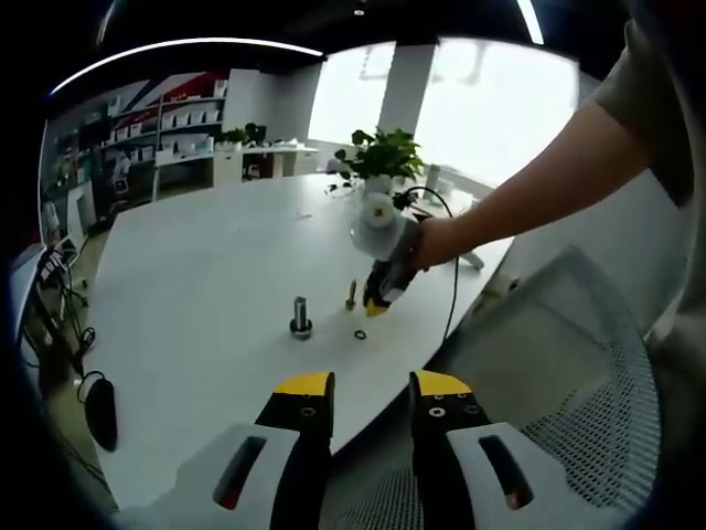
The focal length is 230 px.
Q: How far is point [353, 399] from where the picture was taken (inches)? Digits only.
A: 10.9
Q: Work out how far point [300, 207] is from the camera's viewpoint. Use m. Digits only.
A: 0.840
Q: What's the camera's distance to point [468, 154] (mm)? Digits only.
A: 2281
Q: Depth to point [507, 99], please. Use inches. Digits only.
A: 66.9
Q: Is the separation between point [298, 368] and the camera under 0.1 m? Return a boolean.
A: False
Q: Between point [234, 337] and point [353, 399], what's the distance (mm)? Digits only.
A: 205
